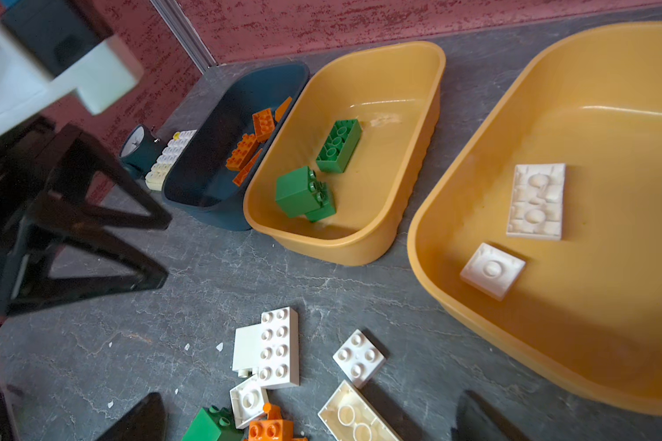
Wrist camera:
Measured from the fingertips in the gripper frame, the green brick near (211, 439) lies 0.078 metres to the left, 0.154 metres down and 0.088 metres forward.
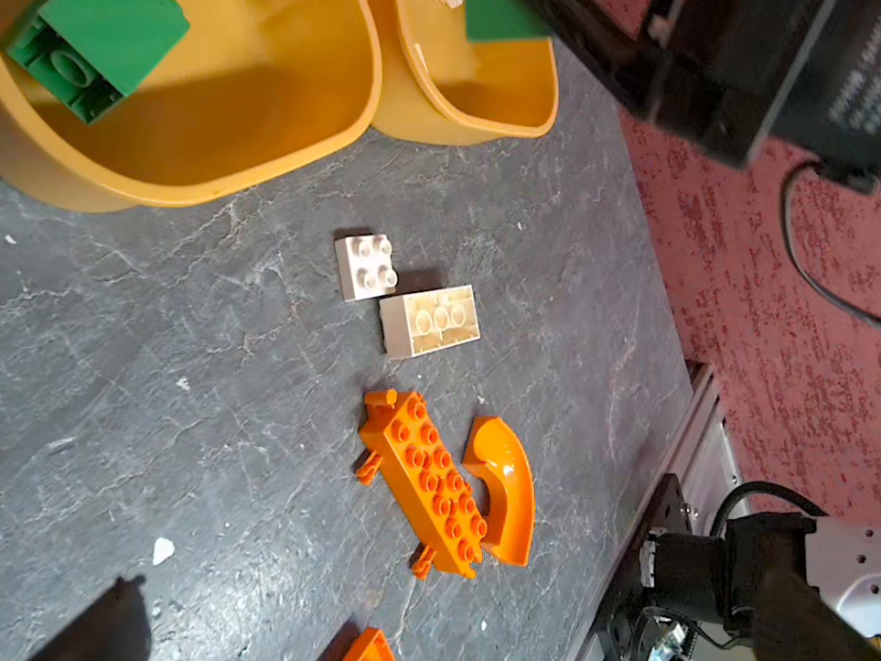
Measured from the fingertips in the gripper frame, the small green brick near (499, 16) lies 0.017 metres to the right, 0.060 metres up and 0.174 metres forward.
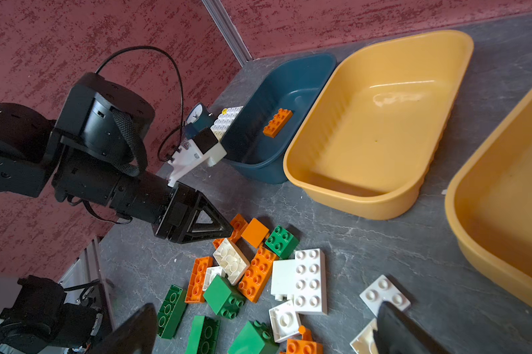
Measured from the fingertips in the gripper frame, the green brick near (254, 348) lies 0.010 metres to the left, 0.152 metres down and 0.077 metres forward.
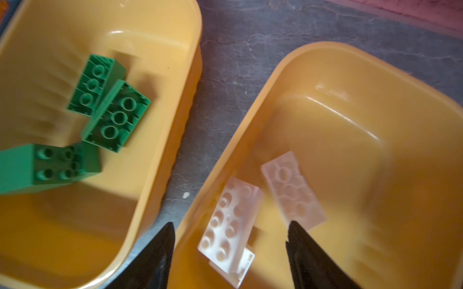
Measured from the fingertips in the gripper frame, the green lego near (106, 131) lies 0.125 metres to the left, 0.023 metres up and 0.087 metres forward.
